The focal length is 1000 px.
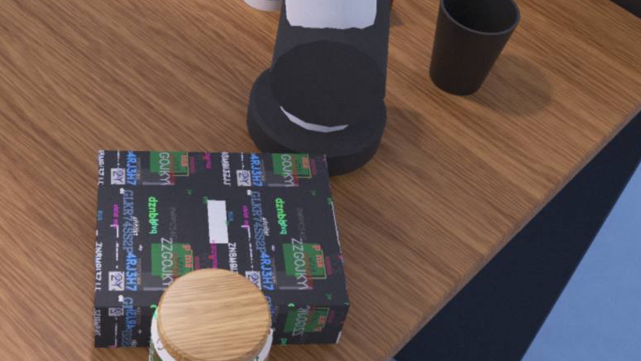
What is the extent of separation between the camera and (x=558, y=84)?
3.476 feet

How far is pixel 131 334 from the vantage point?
2.491 feet

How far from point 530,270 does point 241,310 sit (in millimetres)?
916

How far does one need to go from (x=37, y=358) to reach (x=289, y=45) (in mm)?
317

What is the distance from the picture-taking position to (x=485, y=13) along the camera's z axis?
101.4 cm

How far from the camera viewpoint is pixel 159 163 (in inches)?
32.45

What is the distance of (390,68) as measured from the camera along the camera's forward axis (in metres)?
1.033

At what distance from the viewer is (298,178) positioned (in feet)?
2.752

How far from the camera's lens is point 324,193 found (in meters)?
0.832

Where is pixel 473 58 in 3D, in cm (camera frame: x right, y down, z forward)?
(14.8, -11.8, 97.4)

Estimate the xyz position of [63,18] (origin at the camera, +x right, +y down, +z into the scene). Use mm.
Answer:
(-259, -163, 1003)

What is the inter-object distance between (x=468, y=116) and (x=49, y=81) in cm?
41.0

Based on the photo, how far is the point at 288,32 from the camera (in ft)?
2.750

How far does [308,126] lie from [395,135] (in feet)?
0.346

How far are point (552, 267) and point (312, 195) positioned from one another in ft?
2.431

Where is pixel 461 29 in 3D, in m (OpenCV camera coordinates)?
(0.133, -0.143, 0.949)

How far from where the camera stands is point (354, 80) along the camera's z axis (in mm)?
837

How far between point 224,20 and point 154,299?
15.56 inches
